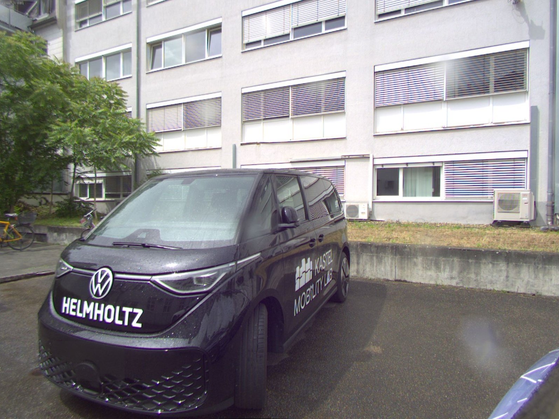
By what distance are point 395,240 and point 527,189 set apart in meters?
5.65

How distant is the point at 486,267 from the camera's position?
6179 millimetres

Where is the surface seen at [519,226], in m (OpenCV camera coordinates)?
(6.53, 0.44, 10.01)

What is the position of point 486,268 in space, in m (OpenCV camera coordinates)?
(3.49, 0.96, 6.18)

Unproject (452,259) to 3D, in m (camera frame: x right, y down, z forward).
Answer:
(3.03, 0.84, 6.39)

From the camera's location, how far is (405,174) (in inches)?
480

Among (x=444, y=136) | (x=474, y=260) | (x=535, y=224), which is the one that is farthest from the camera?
(x=444, y=136)

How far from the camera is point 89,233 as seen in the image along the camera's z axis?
3.17 metres

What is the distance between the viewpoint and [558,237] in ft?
24.6

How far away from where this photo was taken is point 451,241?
22.8ft

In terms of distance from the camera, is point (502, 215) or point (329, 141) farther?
point (329, 141)

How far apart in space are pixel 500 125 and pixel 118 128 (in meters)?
13.6

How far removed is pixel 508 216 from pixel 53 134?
1460 cm

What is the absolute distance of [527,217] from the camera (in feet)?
33.5

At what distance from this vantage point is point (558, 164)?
10281 mm

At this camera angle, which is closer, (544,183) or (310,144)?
(544,183)

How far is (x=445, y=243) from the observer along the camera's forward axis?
6.70 metres

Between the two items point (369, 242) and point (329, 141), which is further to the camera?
point (329, 141)

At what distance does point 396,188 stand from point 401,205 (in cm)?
59

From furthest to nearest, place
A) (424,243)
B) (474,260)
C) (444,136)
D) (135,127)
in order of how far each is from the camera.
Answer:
(135,127) → (444,136) → (424,243) → (474,260)

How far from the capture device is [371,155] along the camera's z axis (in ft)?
39.9

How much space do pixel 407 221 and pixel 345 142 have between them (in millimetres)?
3465

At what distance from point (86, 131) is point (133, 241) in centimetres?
1088
